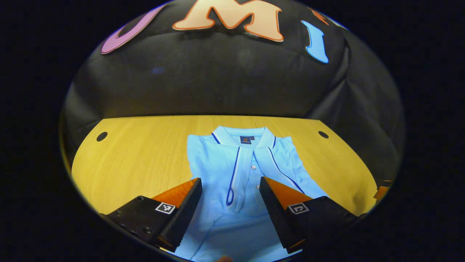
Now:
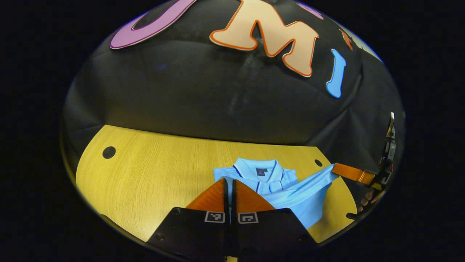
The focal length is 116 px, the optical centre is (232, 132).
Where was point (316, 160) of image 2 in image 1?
[320, 131]
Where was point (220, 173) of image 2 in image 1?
[194, 139]
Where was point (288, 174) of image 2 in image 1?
[281, 141]
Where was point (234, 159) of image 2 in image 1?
[214, 128]
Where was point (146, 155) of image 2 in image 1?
[134, 132]
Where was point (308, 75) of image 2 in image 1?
[280, 39]
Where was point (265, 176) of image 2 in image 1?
[251, 144]
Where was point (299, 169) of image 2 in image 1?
[297, 138]
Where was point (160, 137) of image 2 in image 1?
[149, 118]
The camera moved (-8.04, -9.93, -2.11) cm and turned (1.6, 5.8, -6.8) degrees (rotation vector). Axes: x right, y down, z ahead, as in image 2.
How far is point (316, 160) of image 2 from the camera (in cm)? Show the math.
Same point in image 1: (320, 131)
Lens distortion: too large to triangulate
Depth by eye ~ 43.2 cm
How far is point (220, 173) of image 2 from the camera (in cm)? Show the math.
Same point in image 1: (194, 139)
Lens distortion: too large to triangulate
Depth by eye ~ 27.3 cm
